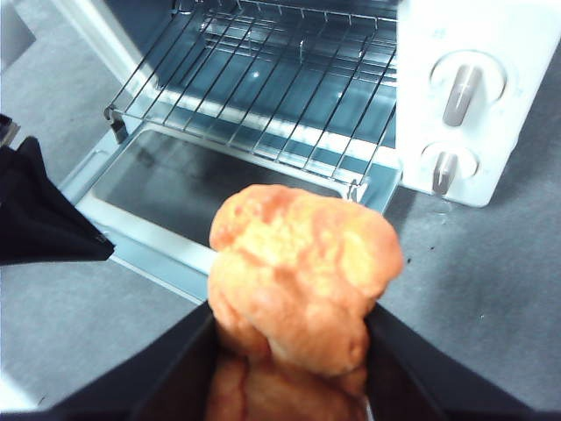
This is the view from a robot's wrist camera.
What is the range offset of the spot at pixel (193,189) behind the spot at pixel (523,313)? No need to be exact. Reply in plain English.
118 mm more distance.
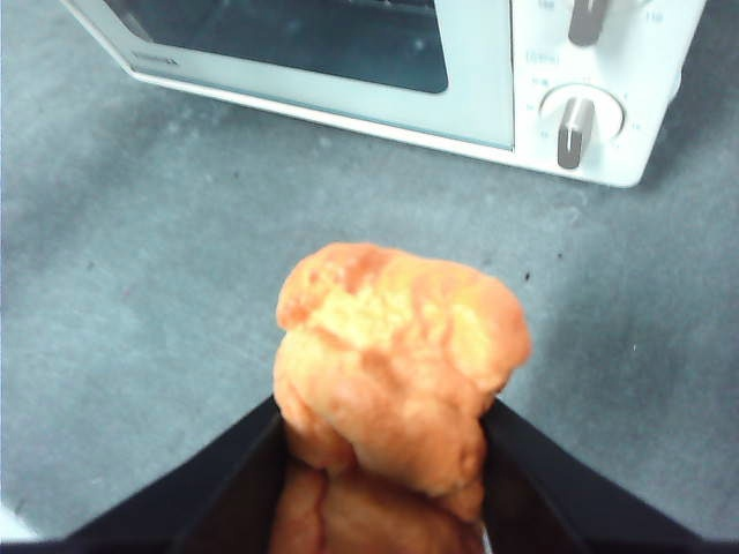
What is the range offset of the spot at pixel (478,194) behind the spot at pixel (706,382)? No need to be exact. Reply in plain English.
69 mm more distance.
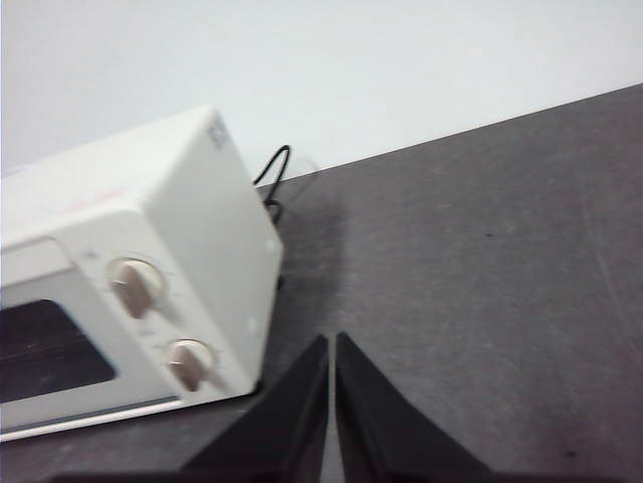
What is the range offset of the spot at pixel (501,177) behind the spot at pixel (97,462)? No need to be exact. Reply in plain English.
185 mm more distance.
